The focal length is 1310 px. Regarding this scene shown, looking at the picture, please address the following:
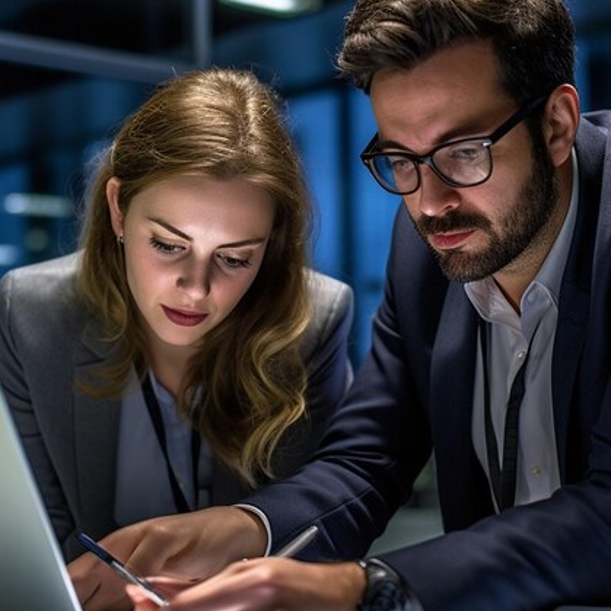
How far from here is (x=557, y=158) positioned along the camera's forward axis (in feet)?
5.60

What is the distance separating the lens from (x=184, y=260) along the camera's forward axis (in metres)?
1.92

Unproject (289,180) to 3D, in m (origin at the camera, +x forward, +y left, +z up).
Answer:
(2.04, 0.02, 0.19)

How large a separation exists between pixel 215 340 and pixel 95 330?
19 cm

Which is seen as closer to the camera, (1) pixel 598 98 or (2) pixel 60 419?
(2) pixel 60 419

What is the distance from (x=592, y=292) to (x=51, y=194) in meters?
4.27

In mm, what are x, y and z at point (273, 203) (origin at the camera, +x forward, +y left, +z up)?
(2001, 49, 156)

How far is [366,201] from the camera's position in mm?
6364

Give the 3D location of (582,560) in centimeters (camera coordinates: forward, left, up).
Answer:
(128, -27, -25)

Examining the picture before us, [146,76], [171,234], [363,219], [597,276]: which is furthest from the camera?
[363,219]

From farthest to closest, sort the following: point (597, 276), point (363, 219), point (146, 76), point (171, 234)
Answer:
1. point (363, 219)
2. point (146, 76)
3. point (171, 234)
4. point (597, 276)

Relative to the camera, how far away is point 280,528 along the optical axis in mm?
1647

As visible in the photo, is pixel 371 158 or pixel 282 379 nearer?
pixel 371 158

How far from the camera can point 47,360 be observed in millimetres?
2058

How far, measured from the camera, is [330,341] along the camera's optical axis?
7.05 feet

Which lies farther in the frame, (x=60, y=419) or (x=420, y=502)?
(x=420, y=502)

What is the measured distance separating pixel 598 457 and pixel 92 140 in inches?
178

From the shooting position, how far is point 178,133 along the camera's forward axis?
197 centimetres

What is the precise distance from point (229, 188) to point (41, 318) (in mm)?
396

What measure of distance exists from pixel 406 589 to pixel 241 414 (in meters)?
0.91

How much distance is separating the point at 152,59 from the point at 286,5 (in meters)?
0.84

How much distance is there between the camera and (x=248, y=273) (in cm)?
196

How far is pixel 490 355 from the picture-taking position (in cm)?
182
